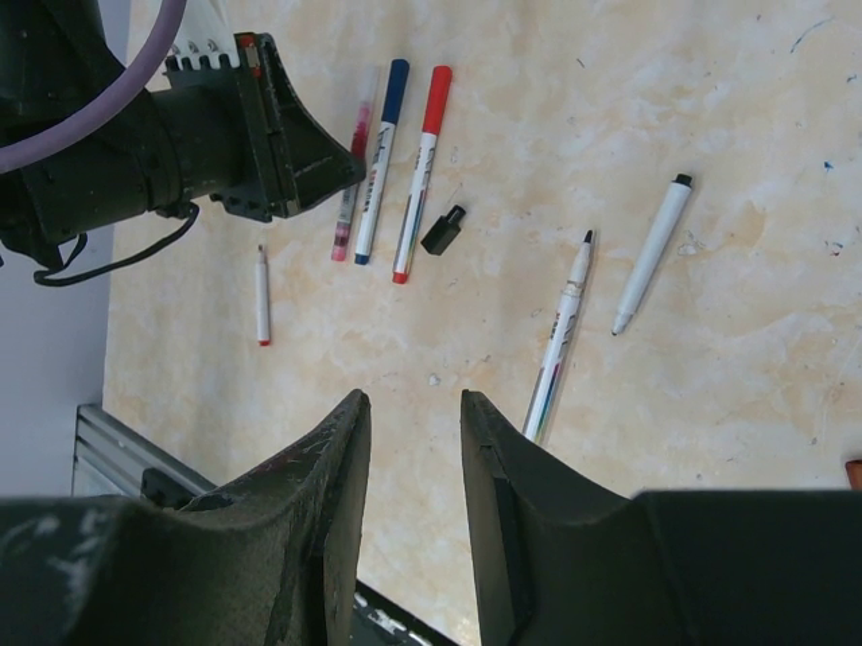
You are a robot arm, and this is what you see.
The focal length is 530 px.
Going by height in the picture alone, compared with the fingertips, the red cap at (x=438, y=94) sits higher.
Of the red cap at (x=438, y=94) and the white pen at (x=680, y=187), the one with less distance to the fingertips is the white pen.
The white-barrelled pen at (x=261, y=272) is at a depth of 45.4 centimeters.
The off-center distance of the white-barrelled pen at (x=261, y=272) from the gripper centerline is 14.1 centimeters to the left.
